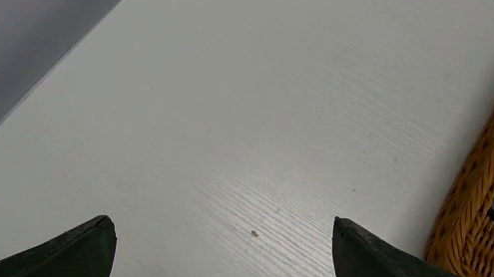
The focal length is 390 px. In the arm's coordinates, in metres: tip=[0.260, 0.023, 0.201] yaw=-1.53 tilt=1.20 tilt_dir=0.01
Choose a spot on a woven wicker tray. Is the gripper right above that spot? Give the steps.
Woven wicker tray: at (488, 197)
Spot straight below the gripper: (210, 270)
Gap right in the picture ≈ 0.212 m
Gap up in the picture ≈ 0.051 m
Picture right, in the arm's axes = (cos(yaw), sin(yaw)) = (cos(-1.53), sin(-1.53)) = (0.041, -0.999)
Picture up, in the arm's axes = (-sin(yaw), cos(yaw)) = (0.999, 0.041)
Move = gap right × picture right + gap up × picture up = 0.212 × (0.041, -0.999) + 0.051 × (0.999, 0.041) = (0.060, -0.210) m
Goal = tip + move = (0.260, 0.023) + (0.060, -0.210) = (0.320, -0.187) m
Distance to move = √(0.060² + (-0.210)²) = 0.218 m
Lined up (within 0.02 m)? 0.218 ≥ 0.02, so no
